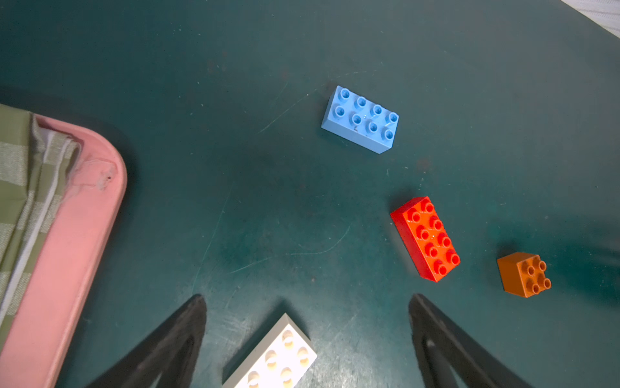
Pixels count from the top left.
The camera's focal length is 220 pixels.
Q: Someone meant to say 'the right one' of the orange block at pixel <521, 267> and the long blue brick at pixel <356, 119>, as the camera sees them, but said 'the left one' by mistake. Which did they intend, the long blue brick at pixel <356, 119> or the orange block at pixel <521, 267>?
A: the orange block
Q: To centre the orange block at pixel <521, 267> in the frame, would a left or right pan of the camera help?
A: right
